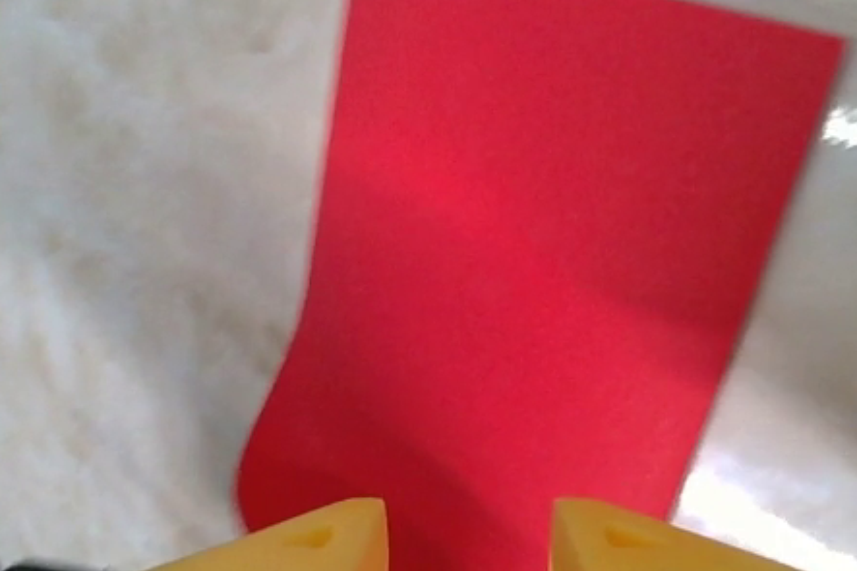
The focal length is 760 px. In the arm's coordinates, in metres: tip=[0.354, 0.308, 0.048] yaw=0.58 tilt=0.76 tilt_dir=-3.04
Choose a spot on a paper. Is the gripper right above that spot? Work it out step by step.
Paper: pixel (563, 219)
Going straight down, the gripper lands at: (628, 439)
Error right in the picture ≈ -0.012 m
Error up in the picture ≈ 0.035 m
Picture right, in the arm's axes = (cos(yaw), sin(yaw)) = (cos(0.58), sin(0.58)) = (0.836, 0.548)
Picture up, in the arm's axes = (-sin(yaw), cos(yaw)) = (-0.548, 0.836)
Move = error right · picture right + error up · picture up = -0.012 · (0.836, 0.548) + 0.035 · (-0.548, 0.836) = (-0.029, 0.023) m
Target = tip + move = (0.354, 0.308) + (-0.029, 0.023) = (0.325, 0.331) m
Distance to move = √((-0.029)² + 0.023²) = 0.037 m
Lined up (within 0.02 m)? 0.037 ≥ 0.02, so no
